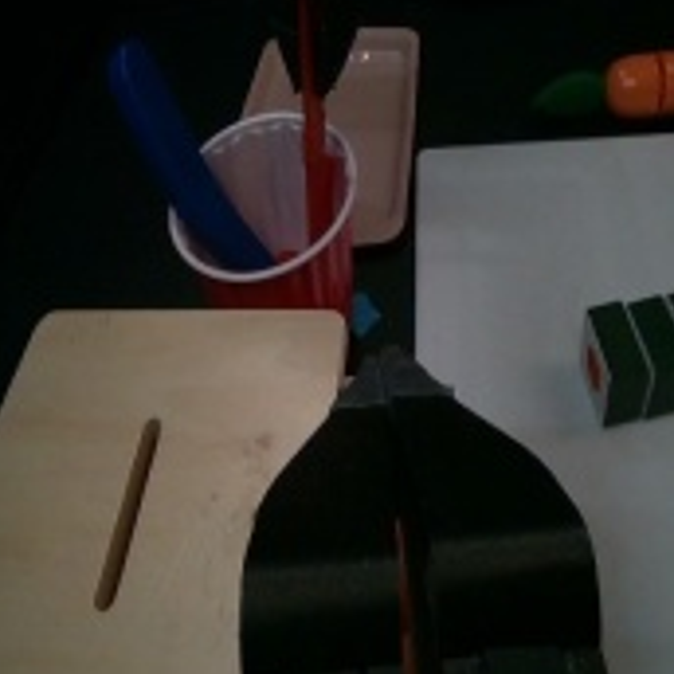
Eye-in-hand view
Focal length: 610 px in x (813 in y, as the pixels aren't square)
- Is the pink tray at pixel <378, 99> at a shallower depth than the wooden box at pixel <146, 530>? Answer yes or no.
- No
- Check if the white cutting board at pixel <632, 233> is closer to camera than the blue knife at pixel <162, 131>. Answer yes or no.
- No
- Is it the surface at <256, 268> or the surface at <530, 158> that's farther from the camera?
- The surface at <530, 158>
- How far from the camera would you say the red cup at pixel <280, 201> is?
- 37.9 centimeters
- the surface at <366, 123> or the surface at <417, 311> nearer to camera
- The surface at <417, 311>
- what is distance of the surface at <143, 636> to the camera
- 20.2 centimeters
